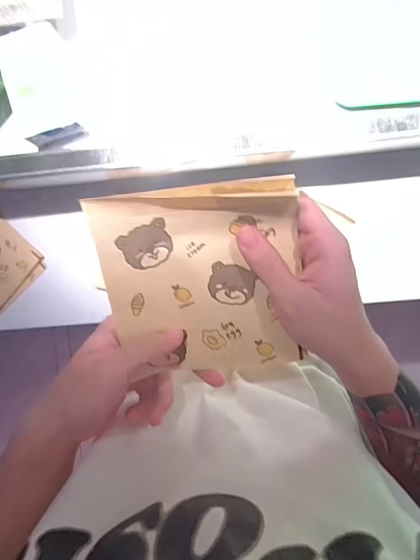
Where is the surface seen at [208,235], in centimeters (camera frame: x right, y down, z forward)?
(-0.1, -3.1, 26.9)

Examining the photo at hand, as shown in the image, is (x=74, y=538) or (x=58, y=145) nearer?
(x=74, y=538)

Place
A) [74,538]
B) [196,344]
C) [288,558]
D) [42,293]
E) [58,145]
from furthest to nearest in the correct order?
1. [42,293]
2. [58,145]
3. [196,344]
4. [74,538]
5. [288,558]

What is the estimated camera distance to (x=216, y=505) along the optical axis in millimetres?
226

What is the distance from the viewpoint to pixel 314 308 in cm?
24.9

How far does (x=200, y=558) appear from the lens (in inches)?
7.73

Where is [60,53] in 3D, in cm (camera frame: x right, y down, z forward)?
(-17.2, -26.1, 44.2)

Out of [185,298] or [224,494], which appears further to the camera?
[185,298]

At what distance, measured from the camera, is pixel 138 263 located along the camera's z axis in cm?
27.5

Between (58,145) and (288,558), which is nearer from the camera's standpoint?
(288,558)

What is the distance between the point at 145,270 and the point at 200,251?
0.042 m

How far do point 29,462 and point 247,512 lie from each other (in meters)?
0.153

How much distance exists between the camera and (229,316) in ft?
0.930

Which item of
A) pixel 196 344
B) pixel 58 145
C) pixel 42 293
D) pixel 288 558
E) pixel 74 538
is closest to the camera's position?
pixel 288 558

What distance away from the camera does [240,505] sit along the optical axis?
0.227 meters

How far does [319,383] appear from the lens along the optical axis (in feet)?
1.106

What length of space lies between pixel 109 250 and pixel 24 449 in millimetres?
150

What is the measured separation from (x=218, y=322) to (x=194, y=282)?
0.035m

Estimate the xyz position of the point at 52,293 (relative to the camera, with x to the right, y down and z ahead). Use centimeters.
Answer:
(-24.6, 2.1, 60.2)

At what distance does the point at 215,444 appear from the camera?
28.8cm

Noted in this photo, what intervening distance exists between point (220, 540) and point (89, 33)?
514 mm

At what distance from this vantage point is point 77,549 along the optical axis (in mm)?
226

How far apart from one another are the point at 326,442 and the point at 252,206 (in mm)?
176
